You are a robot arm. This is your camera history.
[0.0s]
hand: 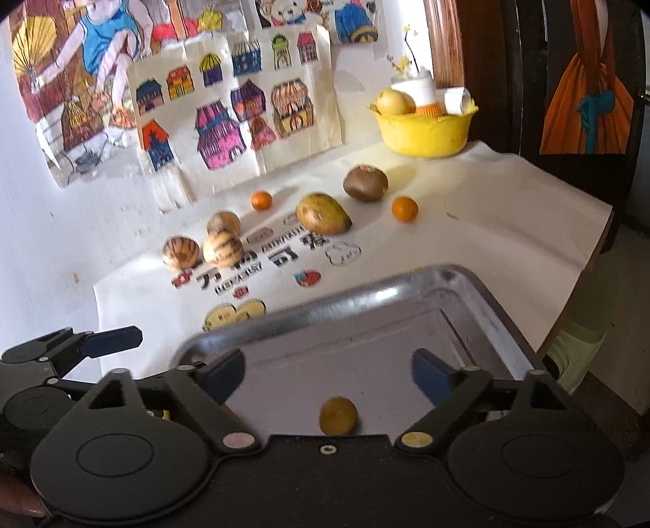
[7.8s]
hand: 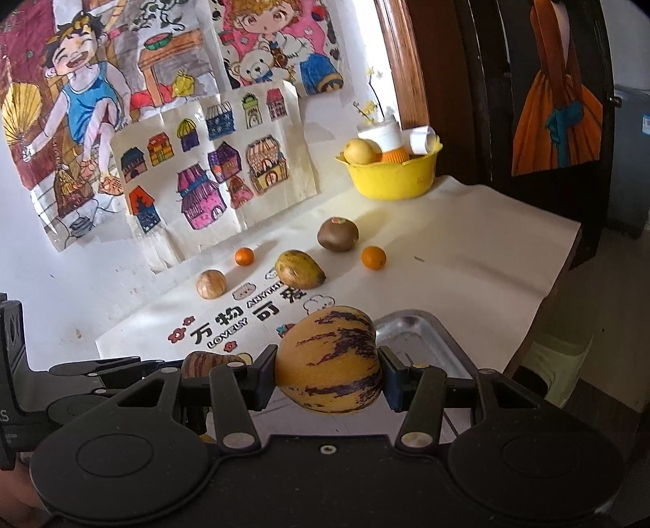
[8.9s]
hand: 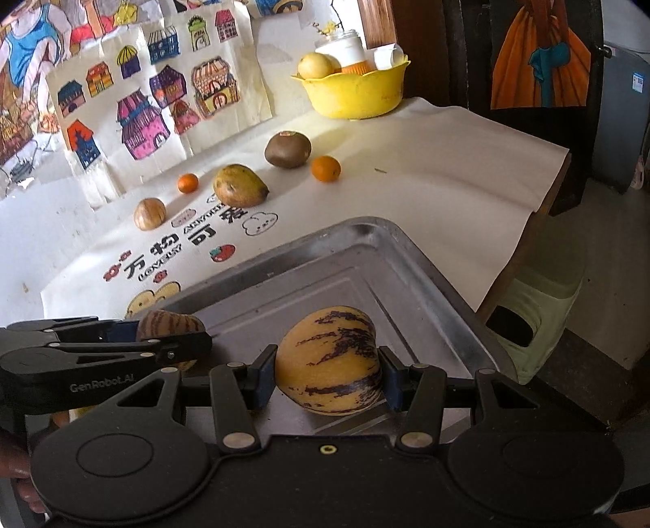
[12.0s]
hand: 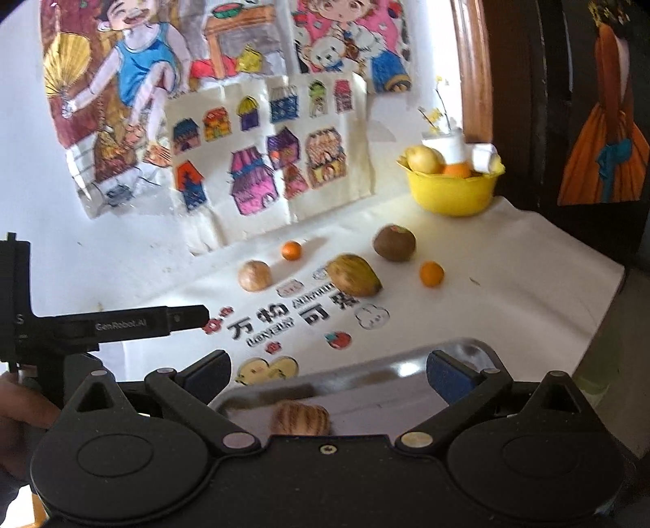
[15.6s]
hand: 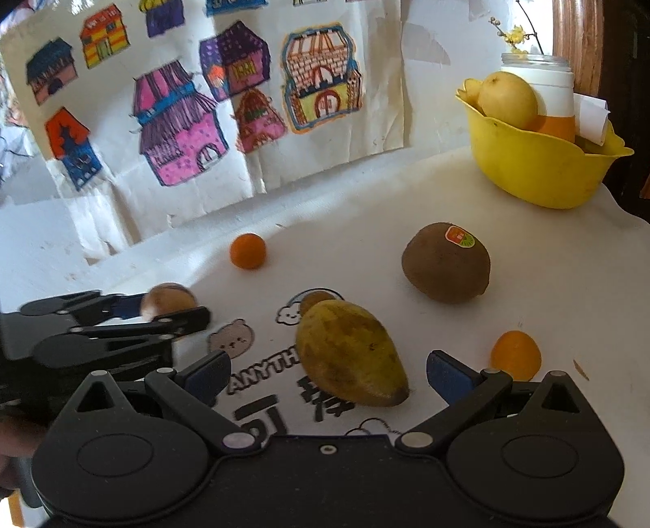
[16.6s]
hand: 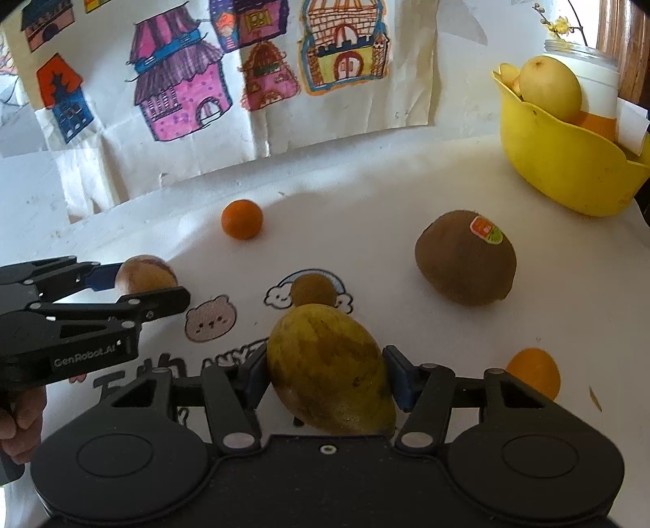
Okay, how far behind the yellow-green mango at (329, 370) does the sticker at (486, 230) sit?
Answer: 5.1cm
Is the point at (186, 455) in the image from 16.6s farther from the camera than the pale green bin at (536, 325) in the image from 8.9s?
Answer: No
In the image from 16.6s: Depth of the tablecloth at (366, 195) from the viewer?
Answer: 25.8cm
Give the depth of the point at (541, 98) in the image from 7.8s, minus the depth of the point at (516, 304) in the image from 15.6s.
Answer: 42.5cm
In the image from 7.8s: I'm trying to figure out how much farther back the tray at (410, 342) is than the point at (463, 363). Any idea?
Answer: 5.7cm
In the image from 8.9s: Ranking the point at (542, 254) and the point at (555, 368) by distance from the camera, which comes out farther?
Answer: The point at (555, 368)
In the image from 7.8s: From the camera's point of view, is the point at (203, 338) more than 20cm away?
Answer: Yes
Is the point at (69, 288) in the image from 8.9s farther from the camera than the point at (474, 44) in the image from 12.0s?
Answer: No
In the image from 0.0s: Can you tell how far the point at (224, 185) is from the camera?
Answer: 47.1cm
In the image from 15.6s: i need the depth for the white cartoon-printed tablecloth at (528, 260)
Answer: 22.7cm
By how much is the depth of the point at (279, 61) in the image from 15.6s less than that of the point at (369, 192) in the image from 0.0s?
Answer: 19.9cm
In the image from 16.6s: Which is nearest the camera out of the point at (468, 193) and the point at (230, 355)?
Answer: The point at (230, 355)
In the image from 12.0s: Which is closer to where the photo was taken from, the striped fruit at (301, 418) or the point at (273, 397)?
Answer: The striped fruit at (301, 418)
